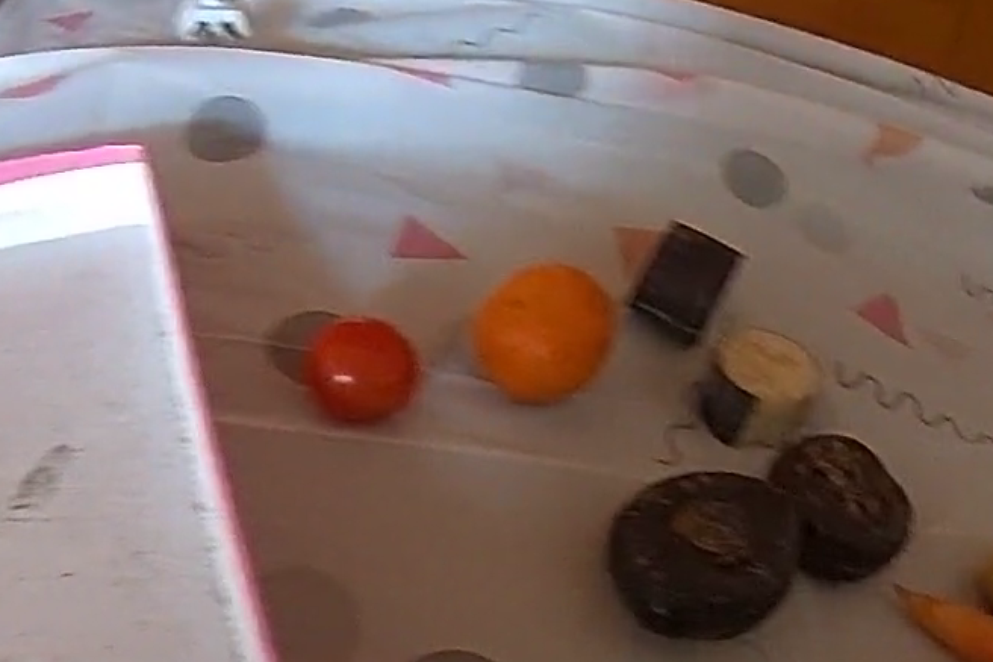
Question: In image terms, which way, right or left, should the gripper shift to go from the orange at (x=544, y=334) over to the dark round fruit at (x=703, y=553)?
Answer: Right.

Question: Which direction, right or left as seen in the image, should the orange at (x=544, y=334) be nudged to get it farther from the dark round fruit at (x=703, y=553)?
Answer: Left.

